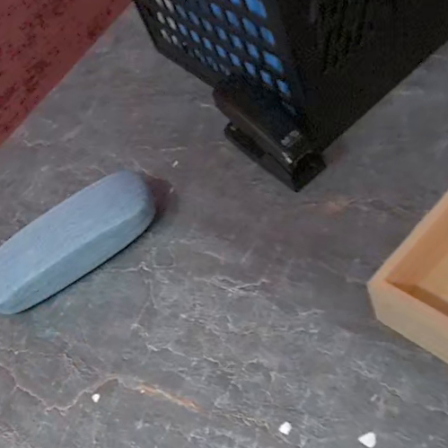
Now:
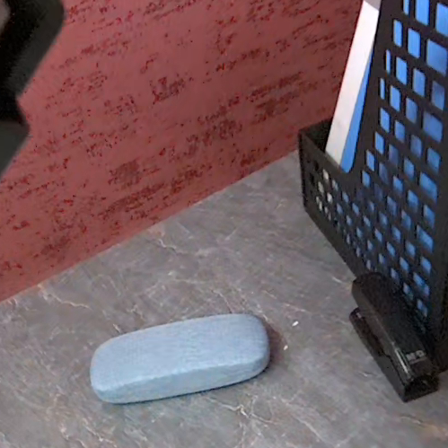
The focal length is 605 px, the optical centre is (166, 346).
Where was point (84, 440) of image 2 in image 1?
[1, 360]
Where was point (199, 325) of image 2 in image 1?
[76, 200]
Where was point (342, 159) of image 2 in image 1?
out of view
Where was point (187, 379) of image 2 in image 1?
[79, 257]
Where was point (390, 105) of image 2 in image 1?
out of view
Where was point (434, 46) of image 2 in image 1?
out of view
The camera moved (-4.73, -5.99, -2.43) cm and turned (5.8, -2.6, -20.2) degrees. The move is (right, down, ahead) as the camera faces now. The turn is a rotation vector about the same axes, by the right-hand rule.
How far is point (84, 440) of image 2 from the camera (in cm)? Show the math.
In image 1: (1, 360)
Lens distortion: small, but non-square pixels can throw off triangulation
Estimated depth ≈ 52.7 cm
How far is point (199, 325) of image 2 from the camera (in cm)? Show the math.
In image 1: (76, 200)
Lens distortion: small, but non-square pixels can throw off triangulation
Estimated depth ≈ 53.8 cm
